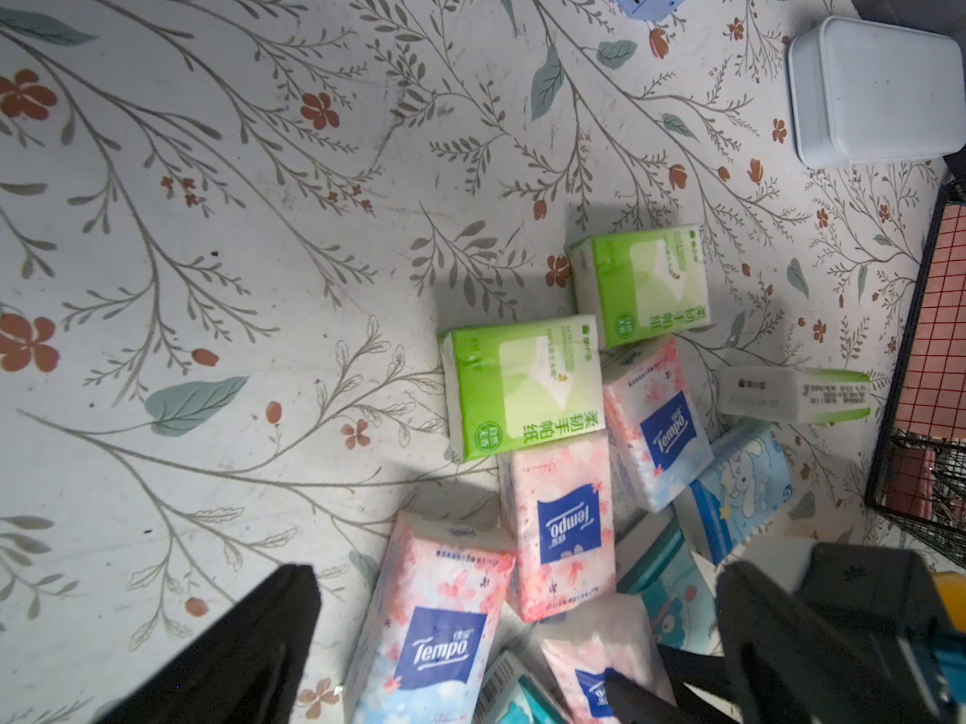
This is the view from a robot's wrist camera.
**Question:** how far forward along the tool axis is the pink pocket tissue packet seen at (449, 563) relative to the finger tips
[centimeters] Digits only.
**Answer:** 5.3

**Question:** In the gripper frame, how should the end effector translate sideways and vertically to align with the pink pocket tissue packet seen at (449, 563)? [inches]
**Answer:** left 0.9, down 2.5

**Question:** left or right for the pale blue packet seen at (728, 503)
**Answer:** right

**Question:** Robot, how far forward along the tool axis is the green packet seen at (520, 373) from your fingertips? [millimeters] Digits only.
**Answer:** 98

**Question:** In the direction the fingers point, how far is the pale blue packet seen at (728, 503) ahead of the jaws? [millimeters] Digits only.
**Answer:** 118

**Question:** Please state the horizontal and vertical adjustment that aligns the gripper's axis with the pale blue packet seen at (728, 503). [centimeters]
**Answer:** right 12.6, down 9.9

